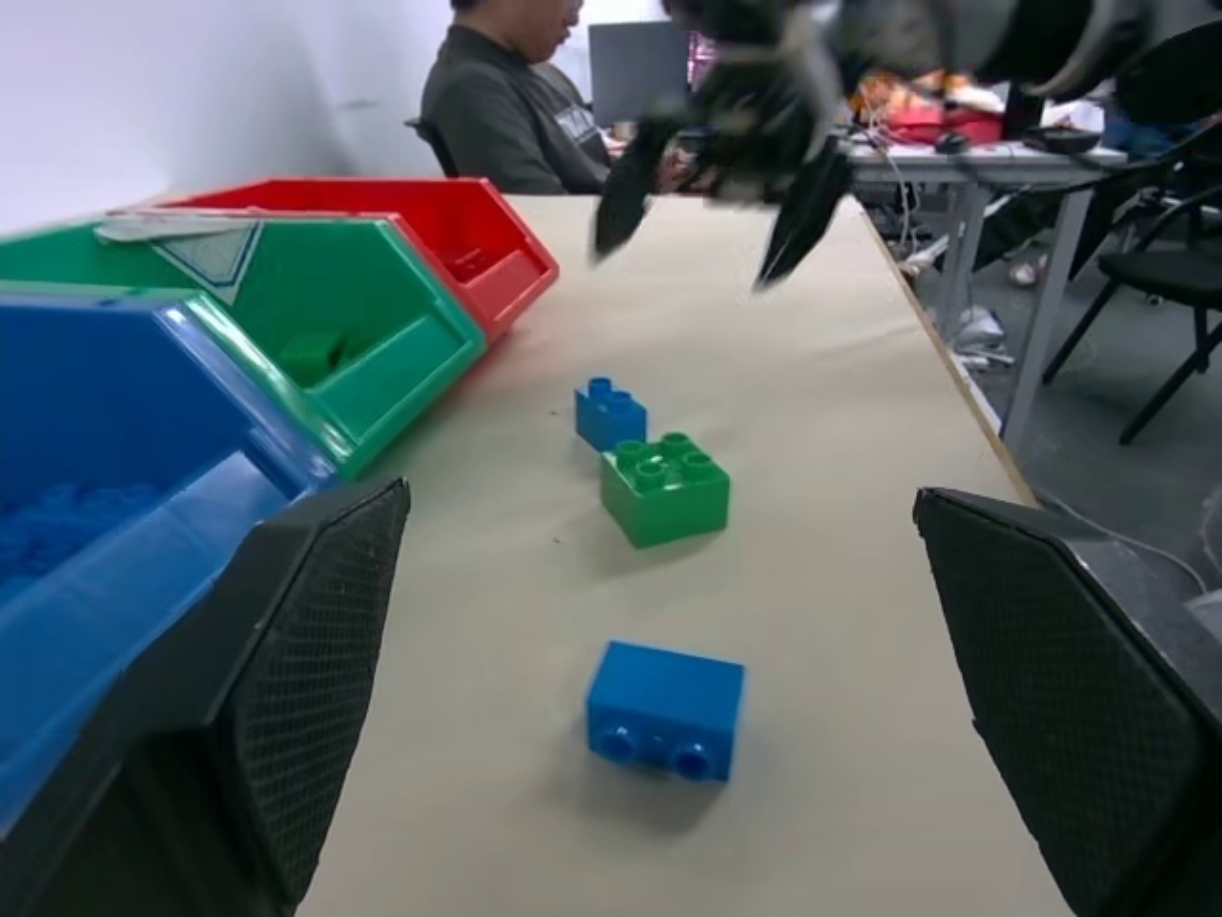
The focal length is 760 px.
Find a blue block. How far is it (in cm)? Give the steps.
Location: (659, 705)
Endpoints: (587, 698), (735, 726)
Span in the image = sqrt((735 - 587)^2 + (726 - 698)^2) = 151 px
True span ≈ 3.1 cm
Depth = focal length * true span / span in the image = 760 * 3.1 / 151 = 15.6 cm
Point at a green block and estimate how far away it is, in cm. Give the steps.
Location: (663, 488)
Endpoints: (604, 502), (726, 475)
Span in the image = sqrt((726 - 604)^2 + (502 - 475)^2) = 125 px
True span ≈ 4.2 cm
Depth = focal length * true span / span in the image = 760 * 4.2 / 125 = 25.5 cm
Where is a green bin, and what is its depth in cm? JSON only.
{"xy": [396, 339], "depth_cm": 27.9}
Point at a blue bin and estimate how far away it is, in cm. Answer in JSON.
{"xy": [100, 491], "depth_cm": 22.3}
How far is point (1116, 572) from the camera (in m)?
0.068
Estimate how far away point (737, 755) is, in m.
0.164
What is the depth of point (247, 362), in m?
0.211
